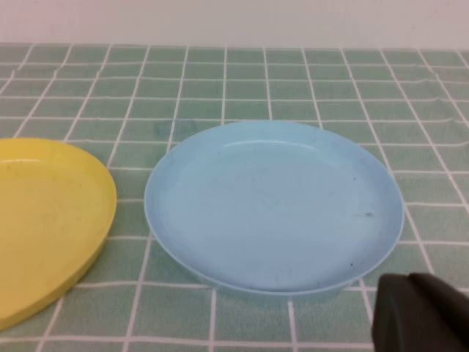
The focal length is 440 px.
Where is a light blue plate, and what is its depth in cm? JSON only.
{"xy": [275, 208], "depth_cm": 34.1}
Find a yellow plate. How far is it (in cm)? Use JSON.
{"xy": [57, 191], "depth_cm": 35.2}
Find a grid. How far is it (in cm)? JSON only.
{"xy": [119, 102], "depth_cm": 45.0}
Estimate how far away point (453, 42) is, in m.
0.529
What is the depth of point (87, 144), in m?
0.399
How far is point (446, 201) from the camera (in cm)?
35.1
